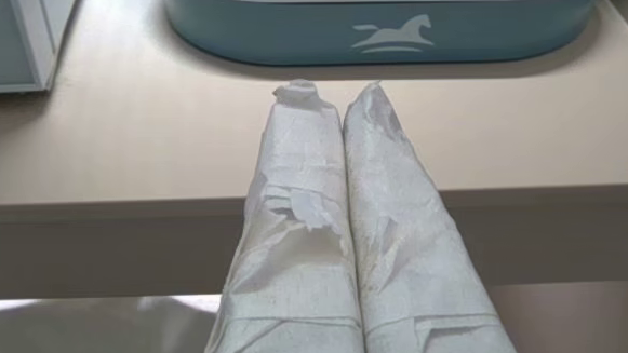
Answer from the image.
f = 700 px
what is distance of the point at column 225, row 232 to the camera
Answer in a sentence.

It's about 0.429 m away.

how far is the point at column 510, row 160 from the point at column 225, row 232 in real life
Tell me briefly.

approx 0.180 m

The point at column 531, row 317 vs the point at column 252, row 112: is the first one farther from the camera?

Yes

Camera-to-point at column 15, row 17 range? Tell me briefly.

0.419 m or so.

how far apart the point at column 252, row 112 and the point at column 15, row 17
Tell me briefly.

Roughly 0.158 m.

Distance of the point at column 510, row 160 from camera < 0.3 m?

No

